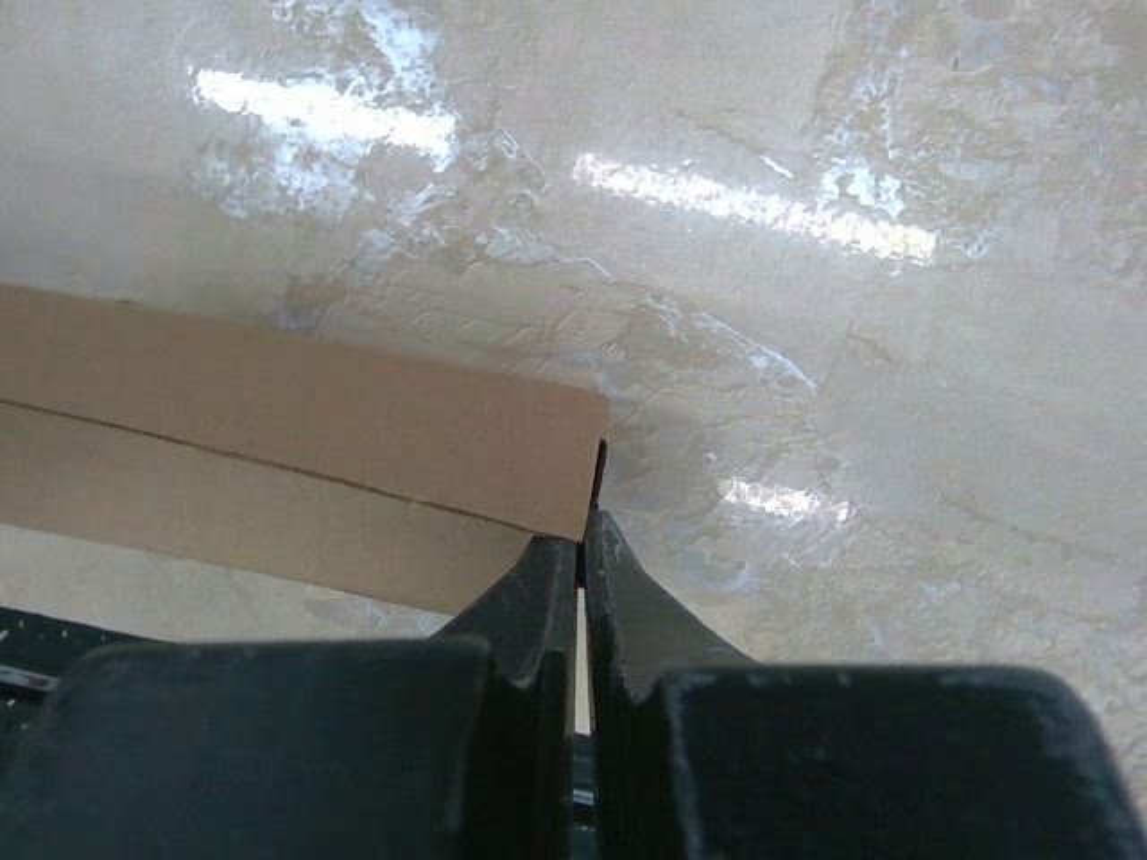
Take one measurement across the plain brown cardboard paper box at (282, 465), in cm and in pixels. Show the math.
Physical span ≈ 5.8 cm
Opposite edges: (263, 570), (306, 340)
Apparent span = √((306 − 263)² + (570 − 340)²) = 234 px
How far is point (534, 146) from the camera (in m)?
0.24
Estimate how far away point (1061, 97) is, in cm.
22.6
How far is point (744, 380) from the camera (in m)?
0.25
